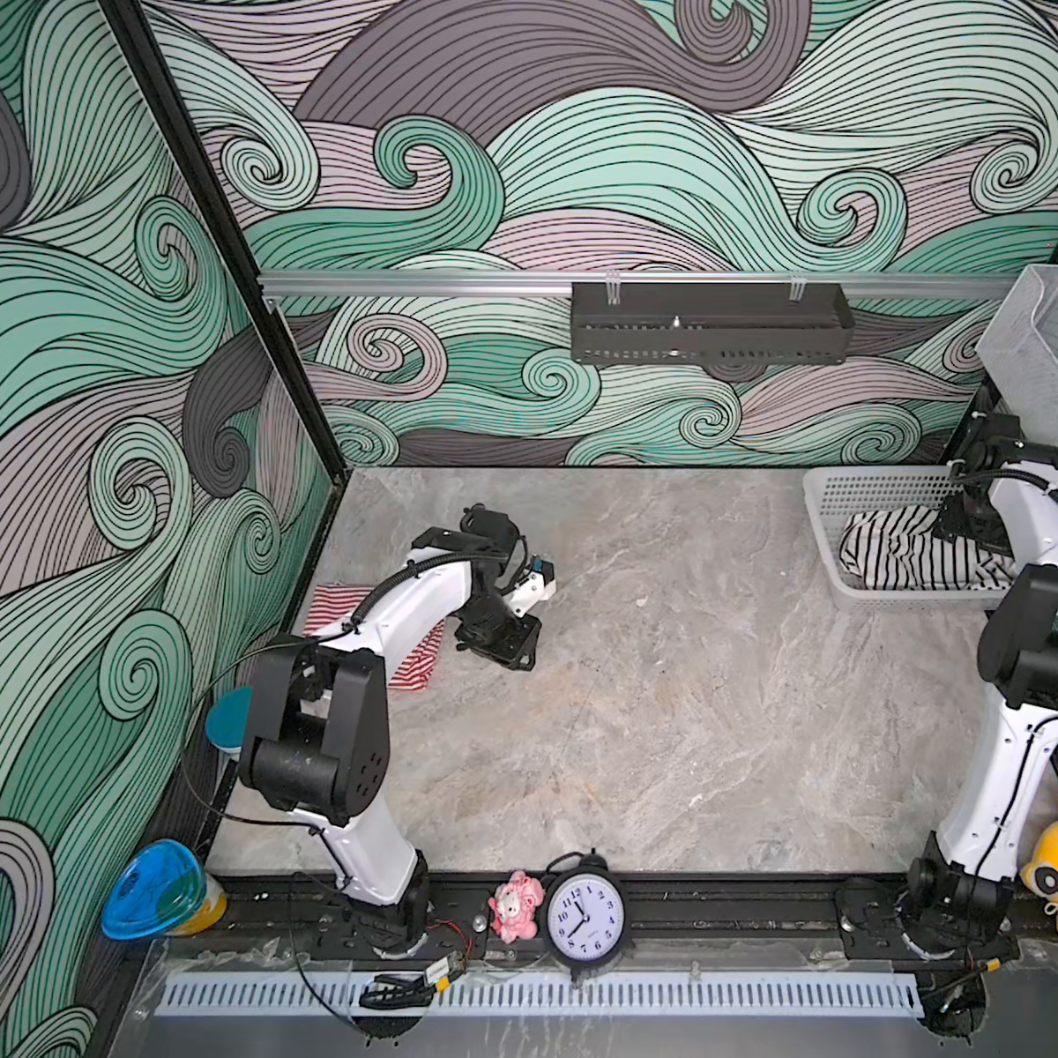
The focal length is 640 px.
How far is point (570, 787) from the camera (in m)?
0.86
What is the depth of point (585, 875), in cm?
75.2
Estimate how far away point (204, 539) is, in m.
0.88
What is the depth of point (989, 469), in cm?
74.4
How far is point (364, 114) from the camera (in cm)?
81.1
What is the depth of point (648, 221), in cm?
91.2
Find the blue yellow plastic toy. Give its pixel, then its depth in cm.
(161, 888), 68.7 cm
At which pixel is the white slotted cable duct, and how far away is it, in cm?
(301, 994), 70.7 cm
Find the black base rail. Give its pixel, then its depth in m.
(738, 919), 0.760 m
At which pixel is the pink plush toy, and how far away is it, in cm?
(516, 914), 72.2 cm
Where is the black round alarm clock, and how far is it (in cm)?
(585, 903), 74.3 cm
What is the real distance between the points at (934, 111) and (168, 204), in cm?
97.6
